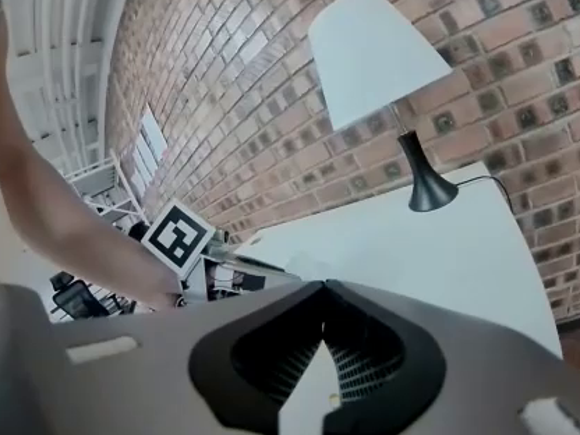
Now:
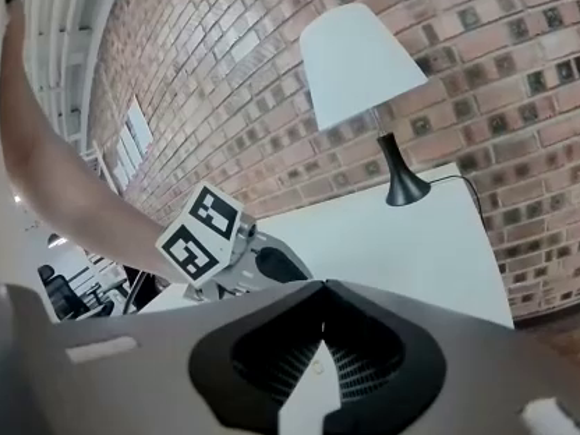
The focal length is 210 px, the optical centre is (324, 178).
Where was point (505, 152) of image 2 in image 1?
[535, 148]
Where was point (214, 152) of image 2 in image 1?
[227, 157]
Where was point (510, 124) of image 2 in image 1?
[540, 118]
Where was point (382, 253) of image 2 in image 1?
[407, 266]
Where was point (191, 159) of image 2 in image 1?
[205, 165]
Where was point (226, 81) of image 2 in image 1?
[236, 84]
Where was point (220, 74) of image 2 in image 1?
[230, 77]
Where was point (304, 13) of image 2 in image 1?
[312, 8]
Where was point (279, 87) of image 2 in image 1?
[290, 87]
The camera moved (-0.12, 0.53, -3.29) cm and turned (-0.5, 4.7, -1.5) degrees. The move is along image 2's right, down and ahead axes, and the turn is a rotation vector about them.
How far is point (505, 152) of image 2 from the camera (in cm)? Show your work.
In image 1: (535, 148)
Lens distortion: too large to triangulate
Depth ~ 40.0 cm
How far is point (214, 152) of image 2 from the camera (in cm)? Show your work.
In image 1: (227, 157)
Lens distortion: too large to triangulate
Depth ~ 78.3 cm
